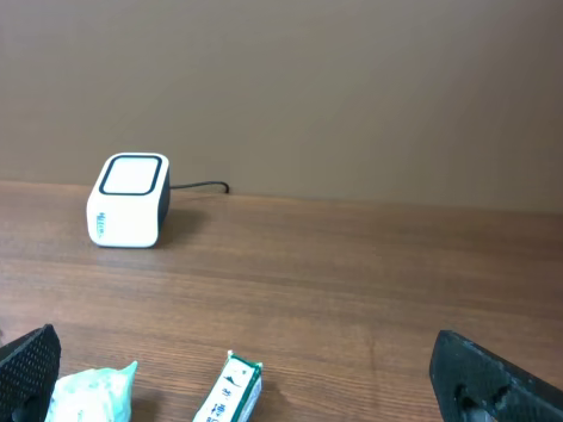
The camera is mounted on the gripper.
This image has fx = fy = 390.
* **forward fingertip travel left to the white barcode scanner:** 37 centimetres.
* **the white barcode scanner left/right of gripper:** Left.
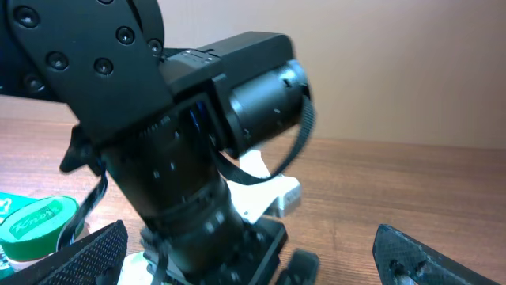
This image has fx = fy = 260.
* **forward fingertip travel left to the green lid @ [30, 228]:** 11 centimetres.
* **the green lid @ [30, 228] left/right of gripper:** Left.
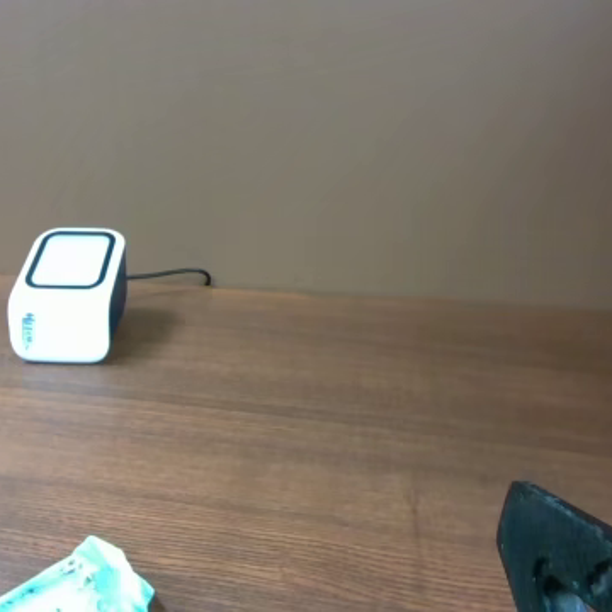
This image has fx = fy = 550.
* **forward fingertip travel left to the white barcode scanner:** 36 centimetres.
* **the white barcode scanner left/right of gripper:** Left.
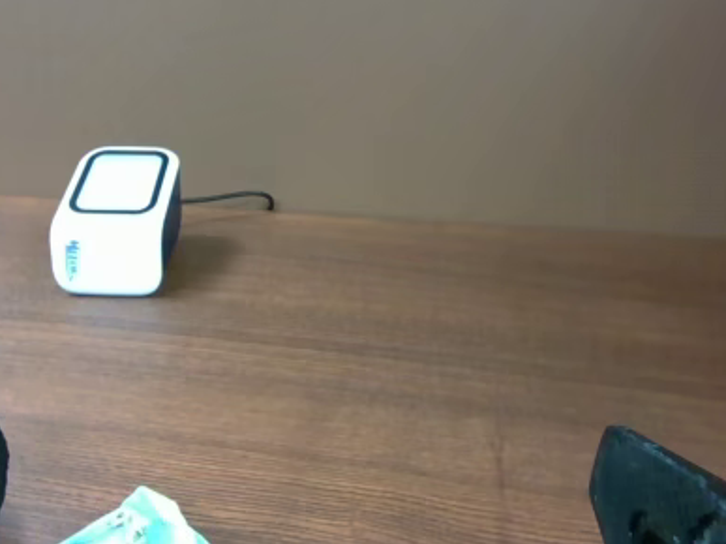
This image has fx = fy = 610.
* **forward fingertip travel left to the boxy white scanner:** 36 centimetres.
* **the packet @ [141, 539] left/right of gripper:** Left.
